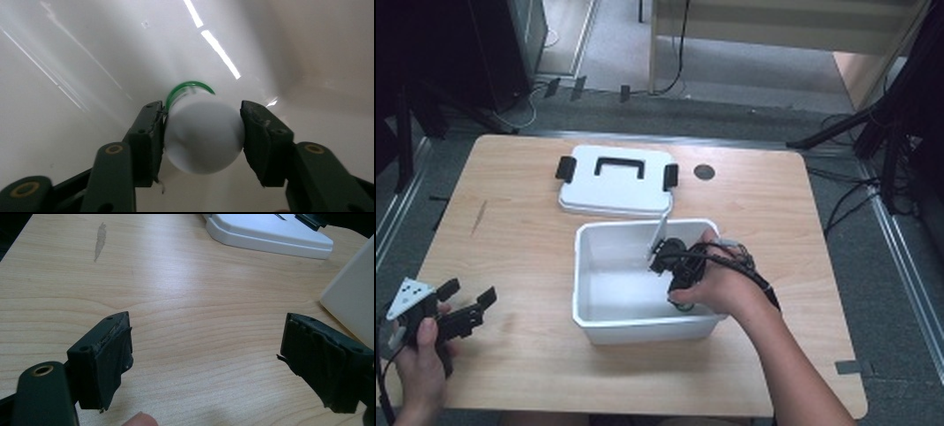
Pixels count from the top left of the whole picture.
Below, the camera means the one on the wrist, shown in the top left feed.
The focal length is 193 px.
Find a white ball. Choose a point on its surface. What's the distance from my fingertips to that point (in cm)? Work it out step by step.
Where the fingertips would meet: at (201, 117), depth: about 11.2 cm
White ball: at (203, 134), depth: about 8.5 cm
Forward = object depth - fingertip depth = 8.5 - 11.2 = -2.7 cm
Right of the fingertips: about -0.1 cm
Down from the fingertips: about 0.6 cm
Total distance = sqrt(forward^2 + right^2 + down^2) = sqrt((-2.7)^2 + (-0.1)^2 + 0.6^2) = 2.8 cm
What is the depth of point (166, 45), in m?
0.134
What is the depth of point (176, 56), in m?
0.137
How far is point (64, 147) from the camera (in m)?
0.147
